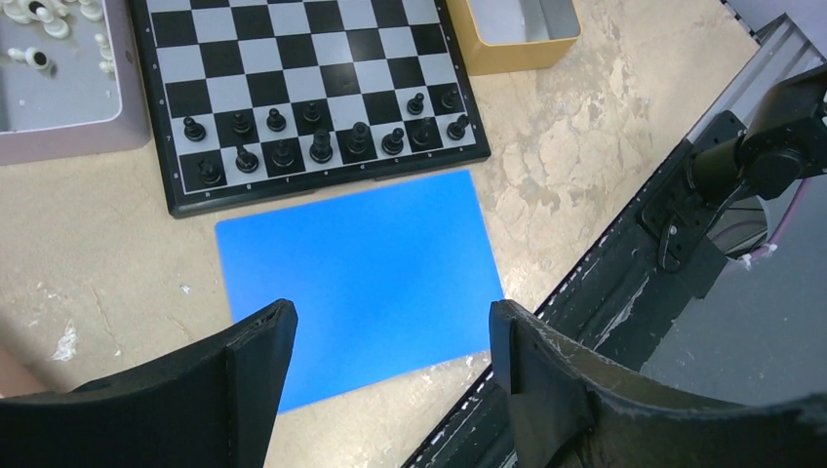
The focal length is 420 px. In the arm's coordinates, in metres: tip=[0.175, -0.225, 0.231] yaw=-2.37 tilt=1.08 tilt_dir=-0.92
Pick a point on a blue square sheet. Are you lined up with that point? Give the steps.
Blue square sheet: at (374, 255)
Where the gripper would land if lowered straight down: (352, 326)
Gap right in the image ≈ 0.016 m
Gap up in the image ≈ 0.060 m
Image right, in the arm's axes = (cos(yaw), sin(yaw)) = (cos(-2.37), sin(-2.37)) = (-0.717, -0.697)
Image up, in the arm's axes = (-sin(yaw), cos(yaw)) = (0.697, -0.717)
Move = gap right × image right + gap up × image up = 0.016 × (-0.717, -0.697) + 0.060 × (0.697, -0.717) = (0.030, -0.054) m
New position = tip + move = (0.175, -0.225) + (0.030, -0.054) = (0.205, -0.279) m
Length of the move = √(0.030² + (-0.054)²) = 0.062 m
Lined up (within 0.02 m)? 0.062 ≥ 0.02, so no
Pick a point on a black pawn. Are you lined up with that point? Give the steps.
Black pawn: at (193, 129)
Where the gripper would land if lowered straight down: (352, 326)
Gap right in the image ≈ -0.133 m
Gap up in the image ≈ 0.147 m
Image right, in the arm's axes = (cos(yaw), sin(yaw)) = (cos(-2.37), sin(-2.37)) = (-0.717, -0.697)
Image up, in the arm's axes = (-sin(yaw), cos(yaw)) = (0.697, -0.717)
Move = gap right × image right + gap up × image up = -0.133 × (-0.717, -0.697) + 0.147 × (0.697, -0.717) = (0.198, -0.013) m
New position = tip + move = (0.175, -0.225) + (0.198, -0.013) = (0.373, -0.238) m
Length of the move = √(0.198² + (-0.013)²) = 0.198 m
Lined up (within 0.02 m)? 0.198 ≥ 0.02, so no
